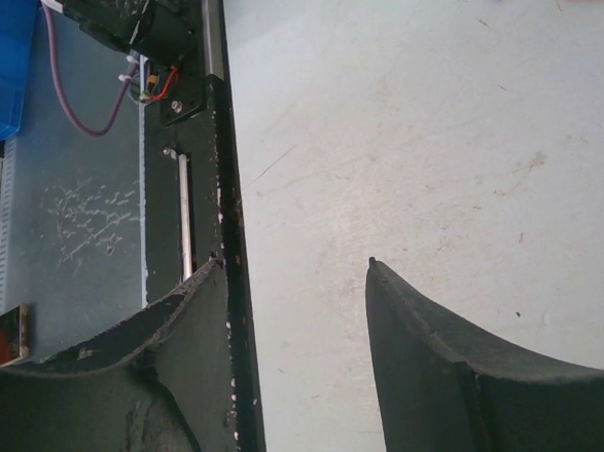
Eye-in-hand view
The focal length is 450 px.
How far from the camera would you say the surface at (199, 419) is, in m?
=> 0.11 meters, roughly.
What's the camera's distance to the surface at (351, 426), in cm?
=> 35 centimeters, roughly.
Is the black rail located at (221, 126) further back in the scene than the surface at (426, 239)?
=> Yep
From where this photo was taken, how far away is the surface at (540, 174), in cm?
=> 31 centimeters.
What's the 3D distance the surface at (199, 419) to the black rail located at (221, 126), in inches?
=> ~17 inches
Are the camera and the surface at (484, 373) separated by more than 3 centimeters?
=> Yep
